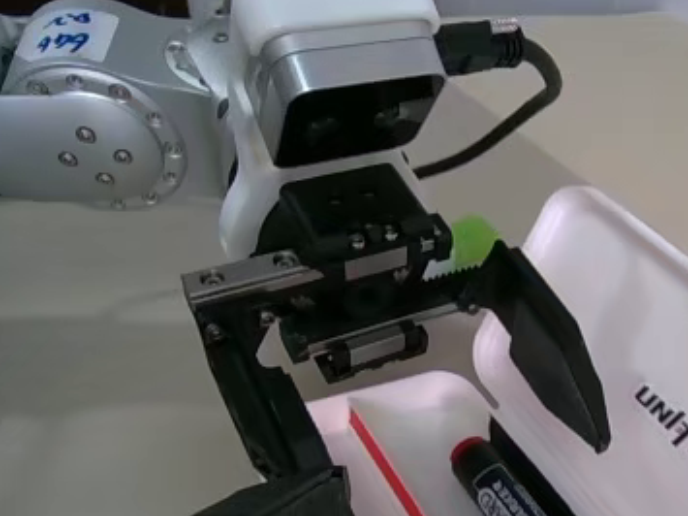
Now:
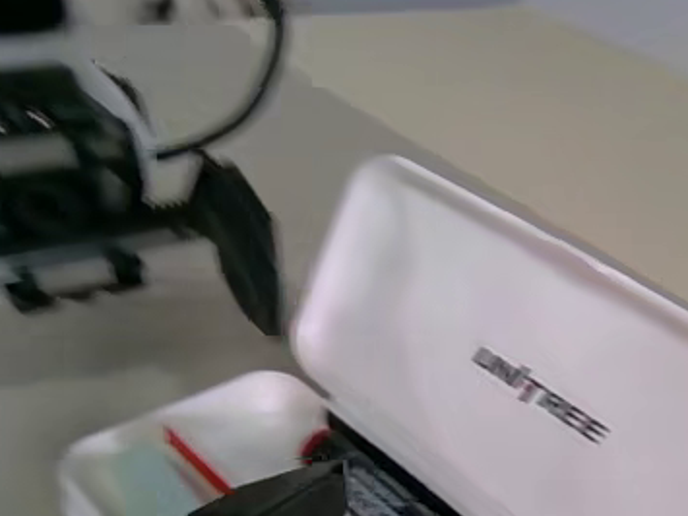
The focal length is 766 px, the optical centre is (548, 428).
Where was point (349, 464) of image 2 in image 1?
[499, 475]
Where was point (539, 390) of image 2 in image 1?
out of view
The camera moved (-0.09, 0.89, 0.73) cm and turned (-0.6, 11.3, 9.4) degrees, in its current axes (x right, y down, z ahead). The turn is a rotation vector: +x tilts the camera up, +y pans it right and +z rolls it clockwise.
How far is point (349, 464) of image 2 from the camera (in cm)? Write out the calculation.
Match in image 1: (499, 475)
Lens distortion: small
Corrected for the turn = (499, 475) rotated by (0.6, -11.3, -9.4) degrees = (352, 489)
Parallax in y = 489 - 464 = 25 px
Pixels from centre = 489 - 428 = 61 px
Depth = (focal length * move down - pixels from centre * move ahead) / parallax = (766 * 0.89 - 61 * 0.73) / 25 = (681.74 - 44.53) / 25 = 637.21 / 25 = 25.5 cm
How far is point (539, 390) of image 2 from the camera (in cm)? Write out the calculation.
Match in image 1: out of view, so can't triangulate
Depth ≈ 24.1 cm
